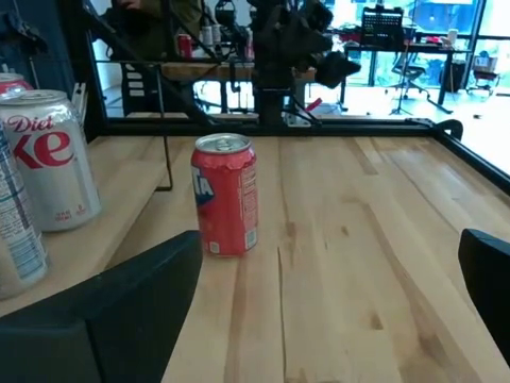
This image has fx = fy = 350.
> Still short of the Diet Coke can at (37, 112) after the jaws advance 30 cm straight ahead? Return JSON.
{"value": false}
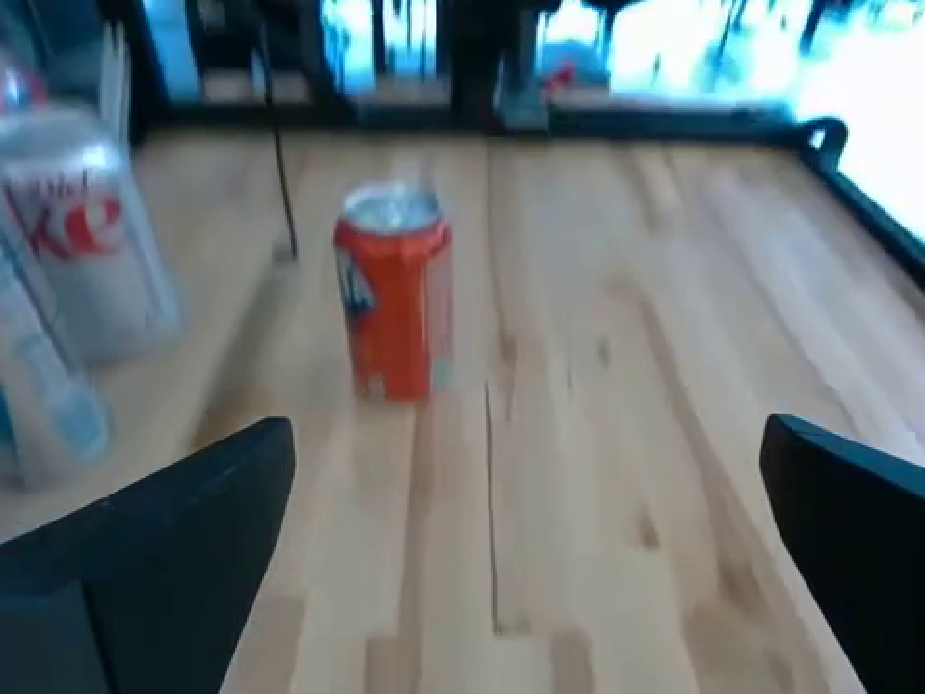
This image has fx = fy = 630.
> Still short of the Diet Coke can at (49, 151) after the jaws advance 70 cm straight ahead? Return JSON.
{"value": false}
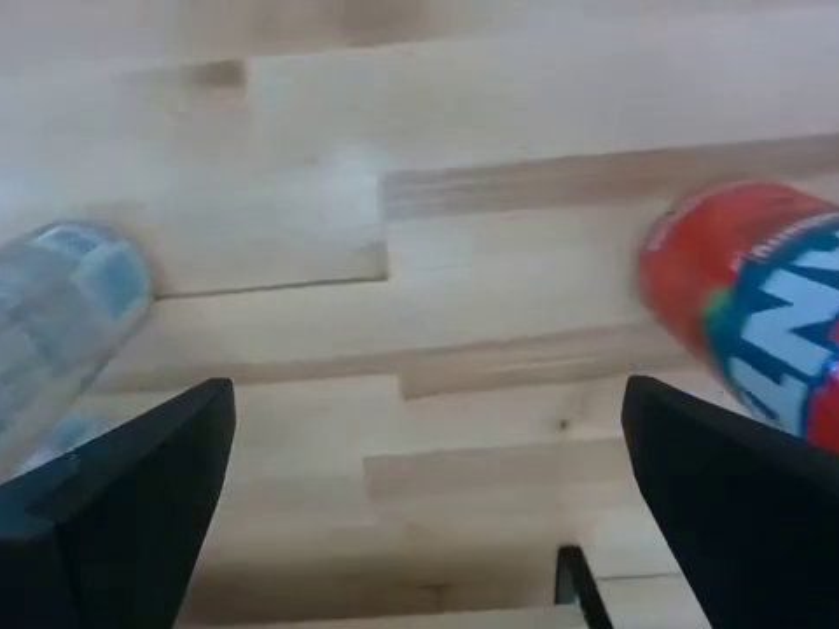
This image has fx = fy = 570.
> Still short of the red can at (794, 285) after the jaws advance 3 cm straight ahead? Return JSON.
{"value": true}
